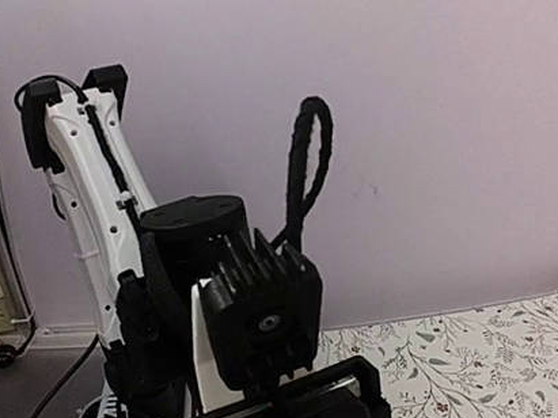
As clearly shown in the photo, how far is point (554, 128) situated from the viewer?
68.2cm

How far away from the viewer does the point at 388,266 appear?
747 millimetres

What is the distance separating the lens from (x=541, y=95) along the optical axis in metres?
0.657

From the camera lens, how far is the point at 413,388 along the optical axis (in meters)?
0.567

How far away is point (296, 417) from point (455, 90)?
1.967 ft

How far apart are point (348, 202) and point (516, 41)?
37.0 cm

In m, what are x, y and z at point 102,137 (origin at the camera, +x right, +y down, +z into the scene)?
(-0.143, -0.058, 0.354)

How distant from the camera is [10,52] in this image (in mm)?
548

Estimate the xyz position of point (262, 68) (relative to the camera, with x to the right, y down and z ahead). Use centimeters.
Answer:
(-2.3, -18.9, 60.4)

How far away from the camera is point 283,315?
13.6 cm

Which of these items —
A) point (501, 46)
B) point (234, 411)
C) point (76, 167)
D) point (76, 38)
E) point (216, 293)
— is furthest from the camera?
point (501, 46)

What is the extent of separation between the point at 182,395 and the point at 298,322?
44.7 cm

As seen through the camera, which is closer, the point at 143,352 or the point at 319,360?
the point at 143,352

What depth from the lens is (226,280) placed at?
128mm

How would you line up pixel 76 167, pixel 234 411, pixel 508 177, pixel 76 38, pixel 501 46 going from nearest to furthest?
1. pixel 234 411
2. pixel 76 167
3. pixel 76 38
4. pixel 501 46
5. pixel 508 177

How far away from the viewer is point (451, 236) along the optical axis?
739 mm

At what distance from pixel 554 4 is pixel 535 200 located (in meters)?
0.341

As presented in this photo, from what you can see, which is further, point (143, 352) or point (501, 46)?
point (501, 46)

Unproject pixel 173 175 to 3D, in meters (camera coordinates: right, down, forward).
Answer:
(-0.150, -0.047, 0.646)

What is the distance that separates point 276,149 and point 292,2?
0.207m

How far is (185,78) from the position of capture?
59.7 cm

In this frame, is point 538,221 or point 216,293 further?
point 538,221

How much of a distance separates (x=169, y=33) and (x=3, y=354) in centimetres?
53.9
